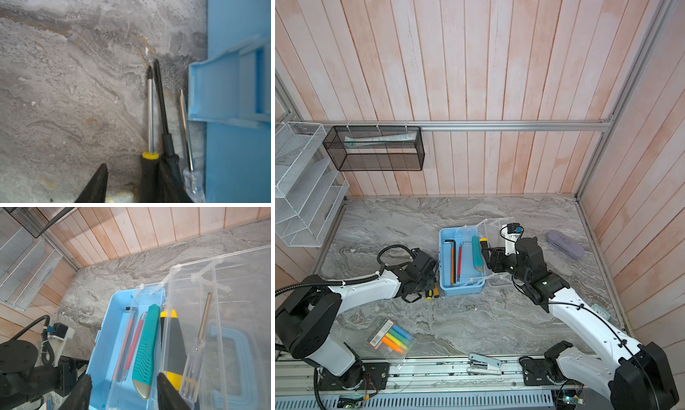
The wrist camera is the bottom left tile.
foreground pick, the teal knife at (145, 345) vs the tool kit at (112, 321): teal knife
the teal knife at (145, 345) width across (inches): 1.1
